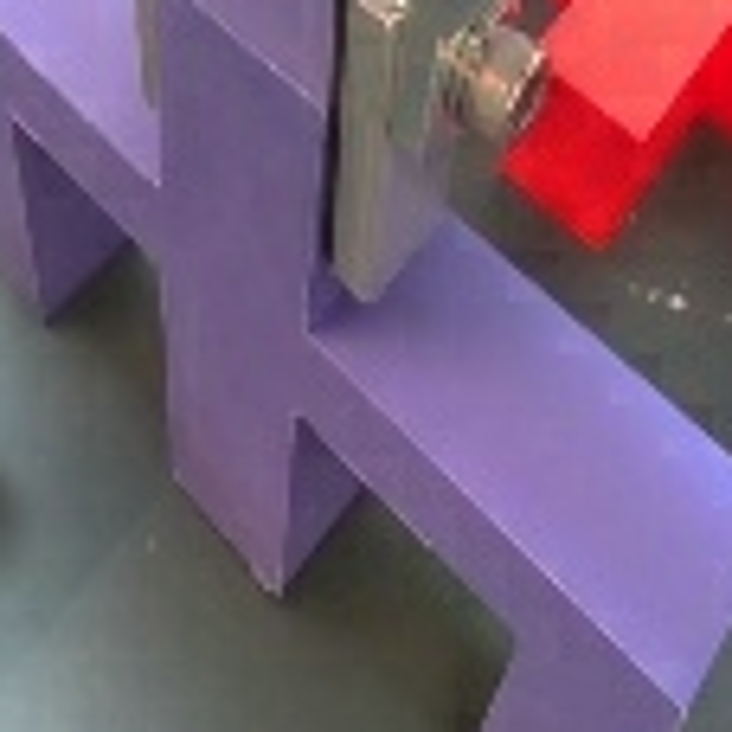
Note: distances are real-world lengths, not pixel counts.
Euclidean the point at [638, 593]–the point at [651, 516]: 0.009 m
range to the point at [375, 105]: 0.118 m
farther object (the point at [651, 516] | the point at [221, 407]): the point at [221, 407]
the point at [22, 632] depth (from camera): 0.194 m
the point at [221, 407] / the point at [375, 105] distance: 0.075 m
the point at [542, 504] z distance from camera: 0.142 m
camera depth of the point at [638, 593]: 0.137 m
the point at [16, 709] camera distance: 0.187 m
